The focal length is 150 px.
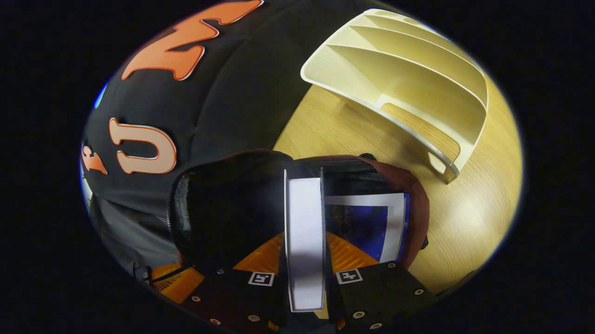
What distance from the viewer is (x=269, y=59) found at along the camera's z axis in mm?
299

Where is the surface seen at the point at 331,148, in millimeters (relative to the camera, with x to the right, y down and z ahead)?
(82, -63, 362)

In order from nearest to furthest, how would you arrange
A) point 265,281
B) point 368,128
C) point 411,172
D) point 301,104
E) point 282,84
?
1. point 265,281
2. point 411,172
3. point 368,128
4. point 282,84
5. point 301,104

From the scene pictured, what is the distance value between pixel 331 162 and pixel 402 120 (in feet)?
0.561

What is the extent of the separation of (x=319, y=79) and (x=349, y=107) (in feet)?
0.573

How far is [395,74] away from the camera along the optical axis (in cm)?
13.5

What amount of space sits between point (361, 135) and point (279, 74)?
1.031 ft

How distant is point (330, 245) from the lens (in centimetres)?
10.6

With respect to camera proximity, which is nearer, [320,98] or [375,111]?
[375,111]

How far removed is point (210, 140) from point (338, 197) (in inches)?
17.16

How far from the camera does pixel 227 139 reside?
17.97 inches

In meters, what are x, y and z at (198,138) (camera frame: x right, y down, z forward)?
(-0.326, -0.120, 0.397)

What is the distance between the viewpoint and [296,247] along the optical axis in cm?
10.8

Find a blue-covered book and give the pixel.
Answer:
[367, 222]

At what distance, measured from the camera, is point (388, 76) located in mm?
154

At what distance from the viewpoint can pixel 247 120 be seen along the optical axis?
0.440 m

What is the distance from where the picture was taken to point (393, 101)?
225 mm
